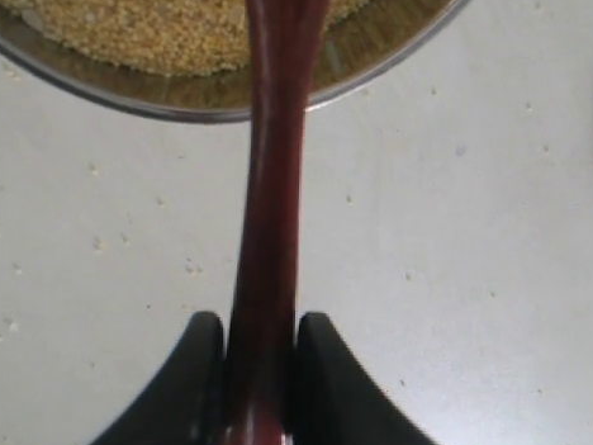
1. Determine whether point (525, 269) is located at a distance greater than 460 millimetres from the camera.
No.
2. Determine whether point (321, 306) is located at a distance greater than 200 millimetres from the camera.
Yes.
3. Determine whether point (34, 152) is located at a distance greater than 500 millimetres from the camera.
No.
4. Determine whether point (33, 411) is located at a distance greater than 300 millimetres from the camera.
No.
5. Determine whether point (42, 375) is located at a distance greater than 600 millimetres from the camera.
No.
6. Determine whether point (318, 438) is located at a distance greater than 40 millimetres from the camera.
Yes.
